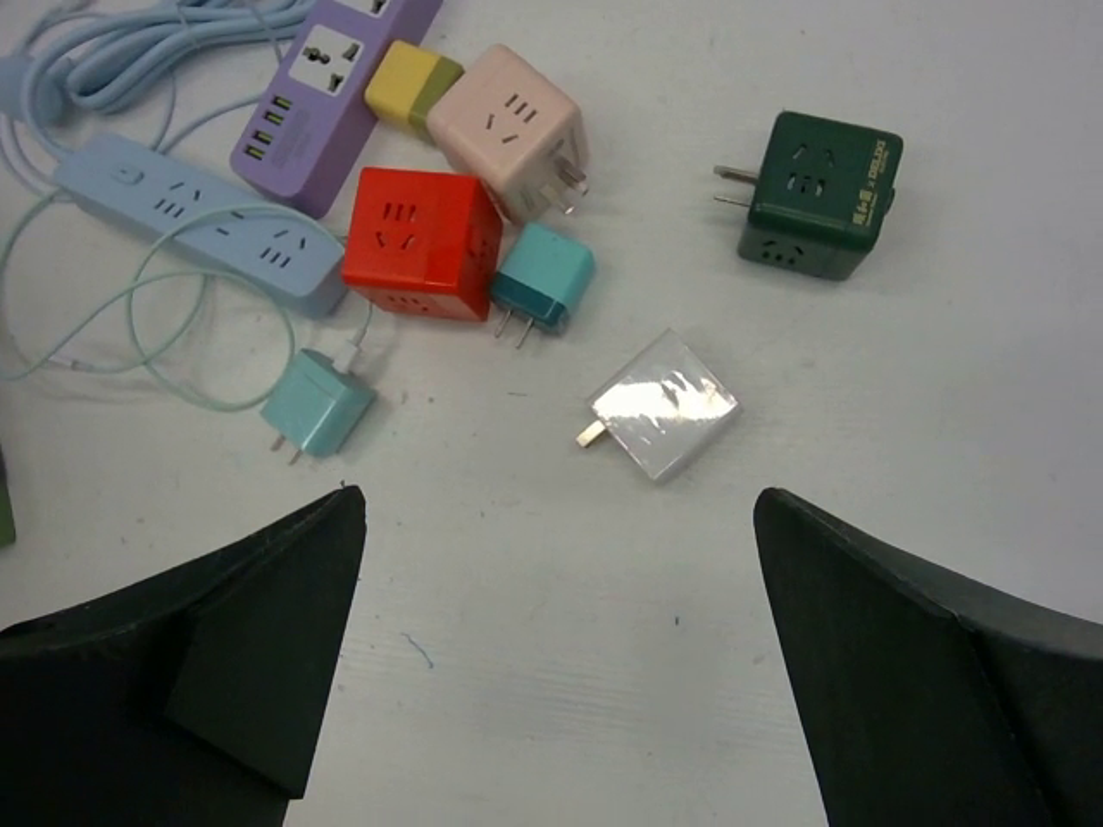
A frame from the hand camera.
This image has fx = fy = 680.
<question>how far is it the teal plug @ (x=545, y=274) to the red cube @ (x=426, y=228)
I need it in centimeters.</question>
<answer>6.2 centimeters</answer>
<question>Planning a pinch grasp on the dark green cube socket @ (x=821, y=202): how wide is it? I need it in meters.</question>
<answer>0.056 meters</answer>
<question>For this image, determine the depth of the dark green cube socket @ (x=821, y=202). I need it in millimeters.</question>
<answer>294 millimeters</answer>
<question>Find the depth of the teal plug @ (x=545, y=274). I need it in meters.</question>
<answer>0.340 meters</answer>
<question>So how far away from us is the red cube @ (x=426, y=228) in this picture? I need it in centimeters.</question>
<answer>31.6 centimeters</answer>
